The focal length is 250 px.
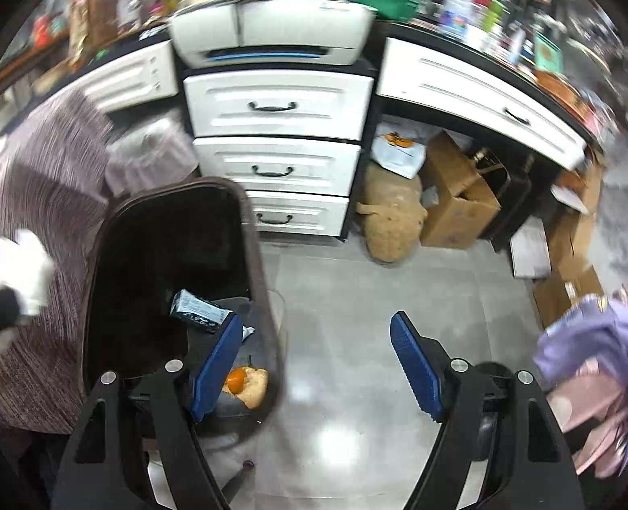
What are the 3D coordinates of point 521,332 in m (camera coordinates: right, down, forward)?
(0.847, 0.320, 0.720)

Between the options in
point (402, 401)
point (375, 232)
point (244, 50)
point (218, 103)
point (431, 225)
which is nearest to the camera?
point (244, 50)

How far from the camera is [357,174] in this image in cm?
64.1

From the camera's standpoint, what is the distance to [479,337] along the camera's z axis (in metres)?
0.716

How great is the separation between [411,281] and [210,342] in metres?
0.841

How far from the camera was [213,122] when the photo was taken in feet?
1.699

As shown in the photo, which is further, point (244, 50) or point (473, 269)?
point (473, 269)

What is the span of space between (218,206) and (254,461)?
2.115 feet

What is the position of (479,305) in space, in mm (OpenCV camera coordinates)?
(632, 194, 789)

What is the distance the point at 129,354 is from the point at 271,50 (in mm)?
573

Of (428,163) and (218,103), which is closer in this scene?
(218,103)

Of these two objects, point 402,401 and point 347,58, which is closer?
point 347,58

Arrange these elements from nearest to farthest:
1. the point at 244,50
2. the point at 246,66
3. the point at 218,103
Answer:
the point at 244,50 → the point at 246,66 → the point at 218,103

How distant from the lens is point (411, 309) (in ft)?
2.529

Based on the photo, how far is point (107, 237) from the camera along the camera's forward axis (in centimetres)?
23.1

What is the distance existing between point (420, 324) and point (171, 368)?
0.803 metres

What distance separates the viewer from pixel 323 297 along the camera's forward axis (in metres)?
0.778

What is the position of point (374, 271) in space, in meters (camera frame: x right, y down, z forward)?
(0.210, 0.056, 0.848)

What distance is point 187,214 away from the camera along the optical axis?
311mm

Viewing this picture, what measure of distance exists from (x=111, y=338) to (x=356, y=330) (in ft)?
2.111

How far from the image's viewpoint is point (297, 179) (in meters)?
0.655

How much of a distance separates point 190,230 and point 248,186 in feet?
1.243

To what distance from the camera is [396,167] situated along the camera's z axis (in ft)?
2.473
